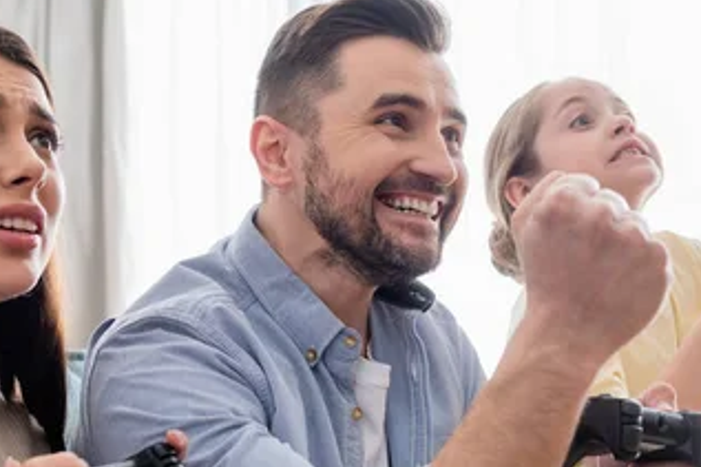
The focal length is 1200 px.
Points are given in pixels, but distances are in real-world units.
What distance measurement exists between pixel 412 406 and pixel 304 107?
1.10 ft

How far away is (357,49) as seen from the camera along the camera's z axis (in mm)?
1274

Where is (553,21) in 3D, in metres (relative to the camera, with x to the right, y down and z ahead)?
(0.44, -0.46, 2.65)

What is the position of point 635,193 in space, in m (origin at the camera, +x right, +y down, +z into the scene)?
(0.42, -0.06, 1.80)

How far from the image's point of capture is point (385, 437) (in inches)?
47.8

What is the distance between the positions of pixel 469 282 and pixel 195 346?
173 cm

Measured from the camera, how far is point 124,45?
11.1 ft

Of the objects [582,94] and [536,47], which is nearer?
[582,94]

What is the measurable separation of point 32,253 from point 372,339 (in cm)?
39

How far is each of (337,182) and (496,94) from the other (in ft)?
5.08

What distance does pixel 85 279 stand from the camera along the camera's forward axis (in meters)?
3.33

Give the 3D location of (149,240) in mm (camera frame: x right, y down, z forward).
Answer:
(-559, 19, 3305)

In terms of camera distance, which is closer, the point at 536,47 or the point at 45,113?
the point at 45,113

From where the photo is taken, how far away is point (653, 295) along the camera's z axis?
0.84 meters

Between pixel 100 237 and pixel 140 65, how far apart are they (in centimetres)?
51

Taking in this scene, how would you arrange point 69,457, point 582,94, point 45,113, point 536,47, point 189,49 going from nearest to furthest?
point 69,457 → point 45,113 → point 582,94 → point 536,47 → point 189,49

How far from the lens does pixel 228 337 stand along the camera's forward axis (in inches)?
42.6

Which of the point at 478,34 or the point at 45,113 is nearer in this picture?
the point at 45,113

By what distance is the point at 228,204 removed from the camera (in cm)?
316

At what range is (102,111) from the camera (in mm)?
3421

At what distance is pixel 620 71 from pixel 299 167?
1.42 m

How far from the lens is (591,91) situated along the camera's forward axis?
6.29 ft

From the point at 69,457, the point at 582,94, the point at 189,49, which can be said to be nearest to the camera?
the point at 69,457
